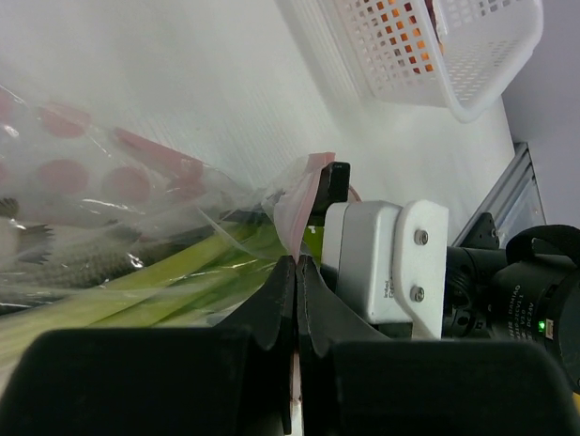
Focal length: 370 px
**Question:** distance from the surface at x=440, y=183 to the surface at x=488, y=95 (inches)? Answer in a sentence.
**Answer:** They're about 6.4 in apart.

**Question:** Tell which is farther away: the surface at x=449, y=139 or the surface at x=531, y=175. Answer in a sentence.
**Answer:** The surface at x=531, y=175 is the farther one.

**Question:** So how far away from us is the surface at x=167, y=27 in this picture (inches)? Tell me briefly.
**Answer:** 10.4 in.

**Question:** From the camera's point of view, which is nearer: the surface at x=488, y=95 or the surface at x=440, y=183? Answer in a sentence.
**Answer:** The surface at x=488, y=95 is closest.

